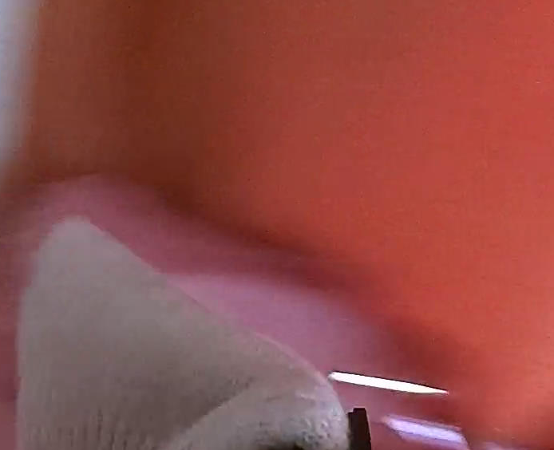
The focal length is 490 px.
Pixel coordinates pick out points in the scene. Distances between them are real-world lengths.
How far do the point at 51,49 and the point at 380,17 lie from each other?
0.22 m

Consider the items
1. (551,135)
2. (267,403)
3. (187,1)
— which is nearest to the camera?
(267,403)

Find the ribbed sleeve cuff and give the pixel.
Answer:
(108, 384)

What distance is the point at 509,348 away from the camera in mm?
251

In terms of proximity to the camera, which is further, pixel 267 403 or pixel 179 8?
pixel 179 8

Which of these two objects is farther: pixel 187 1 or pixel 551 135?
pixel 187 1

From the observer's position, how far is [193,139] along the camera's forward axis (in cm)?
29.1

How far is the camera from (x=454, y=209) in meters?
0.24

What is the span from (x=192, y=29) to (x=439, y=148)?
0.16m

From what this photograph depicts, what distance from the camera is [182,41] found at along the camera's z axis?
27.9 cm

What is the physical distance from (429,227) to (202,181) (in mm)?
136

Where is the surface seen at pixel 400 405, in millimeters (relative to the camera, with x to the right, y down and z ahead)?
(77, 113, 289)

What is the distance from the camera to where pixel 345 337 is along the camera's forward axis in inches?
10.73

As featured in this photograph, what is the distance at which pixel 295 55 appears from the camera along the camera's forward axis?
249mm

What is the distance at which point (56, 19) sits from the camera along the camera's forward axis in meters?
0.29

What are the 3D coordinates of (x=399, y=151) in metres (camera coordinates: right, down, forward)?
(0.060, -0.038, 0.239)

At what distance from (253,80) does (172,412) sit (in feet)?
0.65

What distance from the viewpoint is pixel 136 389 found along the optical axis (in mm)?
116
